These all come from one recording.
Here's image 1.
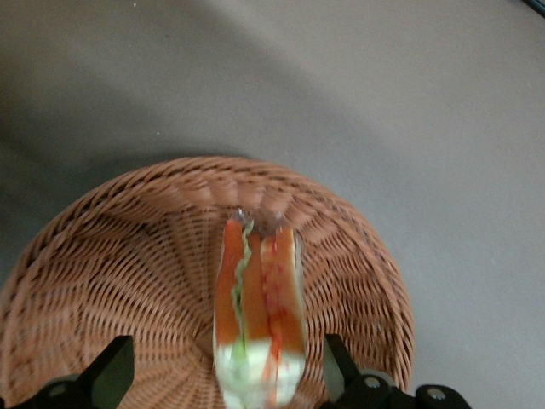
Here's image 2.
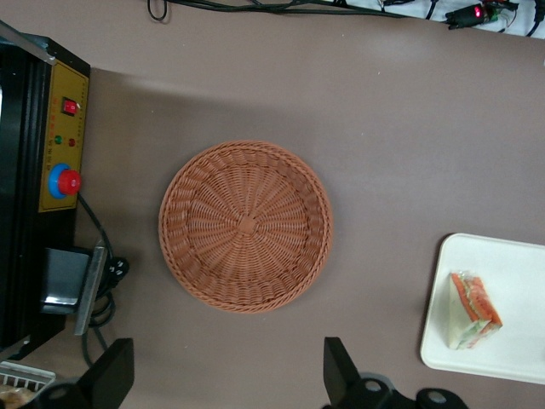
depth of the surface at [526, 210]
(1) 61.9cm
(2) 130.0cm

1

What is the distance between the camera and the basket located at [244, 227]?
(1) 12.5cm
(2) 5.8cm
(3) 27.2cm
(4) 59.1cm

4

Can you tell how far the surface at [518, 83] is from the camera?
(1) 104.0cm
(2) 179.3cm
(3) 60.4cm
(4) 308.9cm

3

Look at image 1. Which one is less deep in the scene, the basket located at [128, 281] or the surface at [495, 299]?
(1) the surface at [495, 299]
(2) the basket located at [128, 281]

2

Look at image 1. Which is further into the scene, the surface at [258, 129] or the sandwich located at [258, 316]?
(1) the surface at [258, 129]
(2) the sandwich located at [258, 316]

1

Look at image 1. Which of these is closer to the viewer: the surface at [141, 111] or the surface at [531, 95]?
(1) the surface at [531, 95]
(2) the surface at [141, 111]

2

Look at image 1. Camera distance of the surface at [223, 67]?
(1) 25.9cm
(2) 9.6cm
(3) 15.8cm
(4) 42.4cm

1

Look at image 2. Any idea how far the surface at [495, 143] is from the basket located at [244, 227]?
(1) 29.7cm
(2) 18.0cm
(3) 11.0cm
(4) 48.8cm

4

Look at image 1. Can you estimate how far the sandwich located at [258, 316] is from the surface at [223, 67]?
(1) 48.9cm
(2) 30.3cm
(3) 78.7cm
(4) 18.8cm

4

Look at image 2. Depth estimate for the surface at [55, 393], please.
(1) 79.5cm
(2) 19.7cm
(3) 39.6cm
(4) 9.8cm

4

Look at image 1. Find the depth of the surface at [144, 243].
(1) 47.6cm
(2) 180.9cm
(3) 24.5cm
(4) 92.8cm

3

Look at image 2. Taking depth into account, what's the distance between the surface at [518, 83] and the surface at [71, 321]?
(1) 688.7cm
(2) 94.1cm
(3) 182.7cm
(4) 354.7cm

2

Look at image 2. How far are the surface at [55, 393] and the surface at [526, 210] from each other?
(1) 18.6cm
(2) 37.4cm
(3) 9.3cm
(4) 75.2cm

4

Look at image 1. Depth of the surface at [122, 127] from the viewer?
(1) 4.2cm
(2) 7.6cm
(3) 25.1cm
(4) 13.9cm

3

